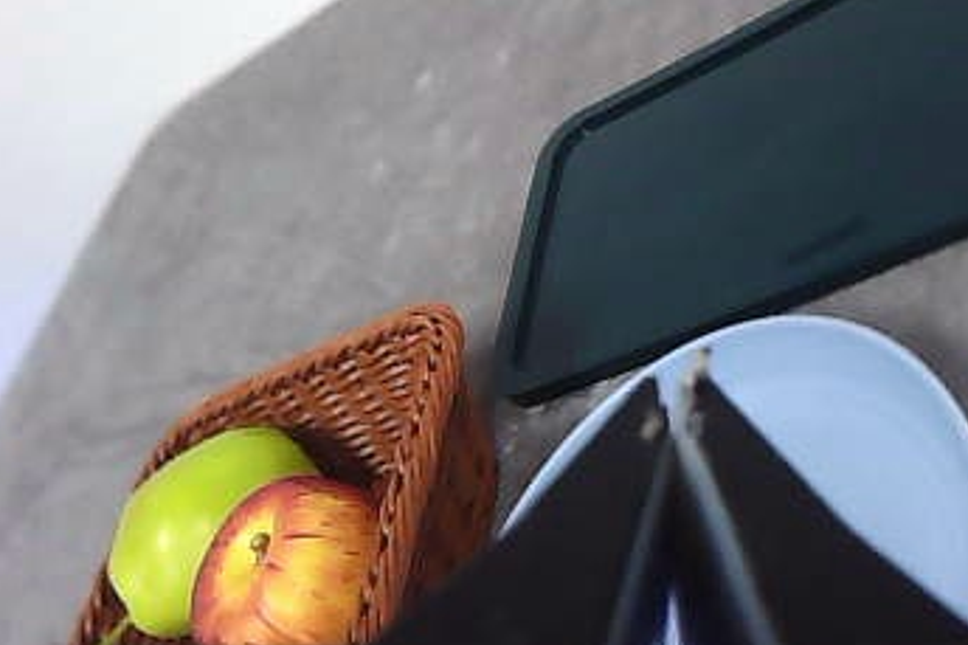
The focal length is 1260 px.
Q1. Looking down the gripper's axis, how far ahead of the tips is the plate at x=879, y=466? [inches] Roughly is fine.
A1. 8

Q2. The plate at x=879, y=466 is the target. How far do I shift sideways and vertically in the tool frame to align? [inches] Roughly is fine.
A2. right: 2, down: 6

